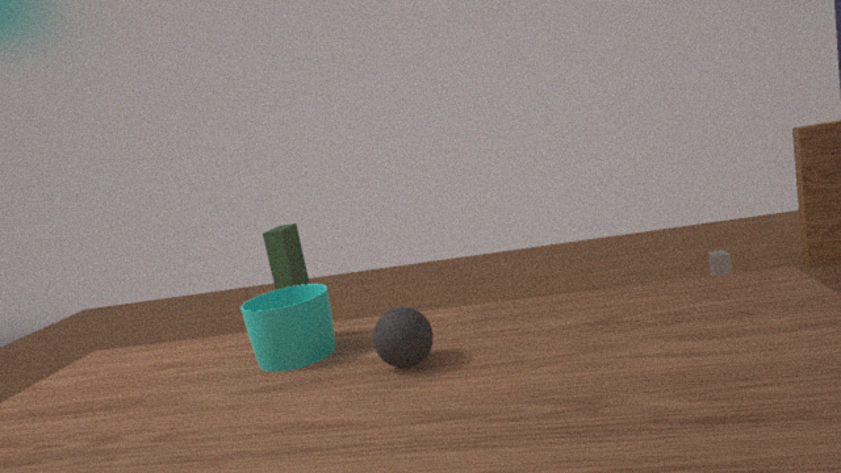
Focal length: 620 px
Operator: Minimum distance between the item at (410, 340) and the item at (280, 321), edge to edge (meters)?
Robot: 0.092
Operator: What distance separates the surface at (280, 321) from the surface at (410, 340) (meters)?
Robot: 0.174
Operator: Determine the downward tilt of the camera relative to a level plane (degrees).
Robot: 10
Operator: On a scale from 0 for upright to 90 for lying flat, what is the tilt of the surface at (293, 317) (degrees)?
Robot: 1
